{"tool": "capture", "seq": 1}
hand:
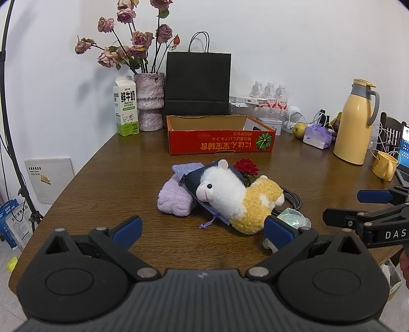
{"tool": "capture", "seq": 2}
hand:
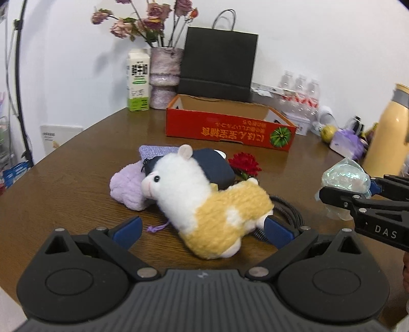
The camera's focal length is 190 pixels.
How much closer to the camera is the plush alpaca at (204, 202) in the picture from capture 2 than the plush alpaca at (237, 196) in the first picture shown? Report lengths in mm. 79mm
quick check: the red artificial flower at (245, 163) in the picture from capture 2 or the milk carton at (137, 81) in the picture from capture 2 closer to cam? the red artificial flower
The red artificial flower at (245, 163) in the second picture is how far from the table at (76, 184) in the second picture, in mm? 286mm
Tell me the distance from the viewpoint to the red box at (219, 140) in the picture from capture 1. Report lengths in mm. 530mm
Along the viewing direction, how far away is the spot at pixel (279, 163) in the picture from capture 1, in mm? 505mm
